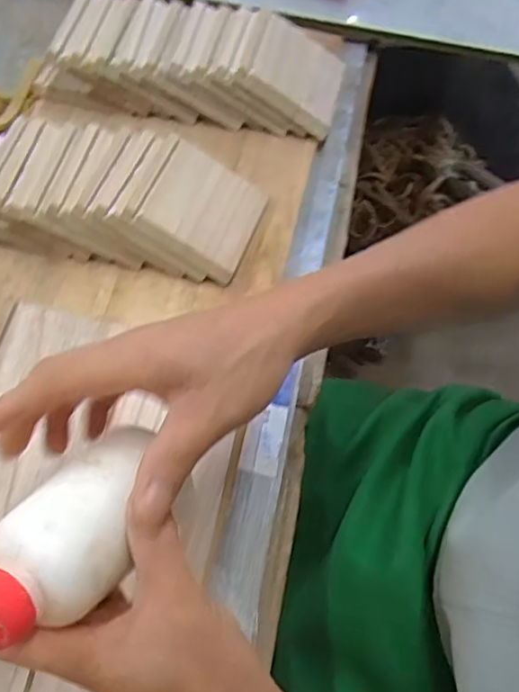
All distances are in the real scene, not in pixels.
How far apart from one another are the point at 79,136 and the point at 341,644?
0.431m

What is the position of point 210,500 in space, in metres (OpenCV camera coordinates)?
(-0.034, 0.105, 0.392)

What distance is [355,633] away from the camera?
0.388m

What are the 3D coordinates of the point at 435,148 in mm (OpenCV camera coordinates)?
(428, -480, 1484)

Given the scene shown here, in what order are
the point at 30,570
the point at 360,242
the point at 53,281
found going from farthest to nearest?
the point at 360,242, the point at 53,281, the point at 30,570

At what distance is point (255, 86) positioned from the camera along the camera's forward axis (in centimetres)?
51.5

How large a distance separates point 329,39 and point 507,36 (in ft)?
0.701

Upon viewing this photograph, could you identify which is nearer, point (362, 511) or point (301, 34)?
point (362, 511)

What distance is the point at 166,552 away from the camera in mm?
246

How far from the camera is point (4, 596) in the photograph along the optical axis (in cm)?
21.8

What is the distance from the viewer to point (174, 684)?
0.235 m

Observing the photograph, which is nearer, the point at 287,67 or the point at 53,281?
the point at 53,281

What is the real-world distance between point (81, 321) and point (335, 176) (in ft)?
0.864

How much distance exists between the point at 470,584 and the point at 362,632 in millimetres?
103

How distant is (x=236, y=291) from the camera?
0.467m

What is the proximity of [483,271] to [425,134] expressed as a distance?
4.196 feet

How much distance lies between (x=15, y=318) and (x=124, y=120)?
0.224 m

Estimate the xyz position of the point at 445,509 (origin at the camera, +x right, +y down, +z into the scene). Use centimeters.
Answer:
(13.4, 11.9, 42.5)

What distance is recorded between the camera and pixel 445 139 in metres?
1.521

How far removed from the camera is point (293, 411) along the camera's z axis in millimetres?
435

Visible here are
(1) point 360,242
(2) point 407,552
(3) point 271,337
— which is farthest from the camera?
(1) point 360,242

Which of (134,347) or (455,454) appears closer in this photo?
(134,347)

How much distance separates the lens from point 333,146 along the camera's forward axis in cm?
55.4
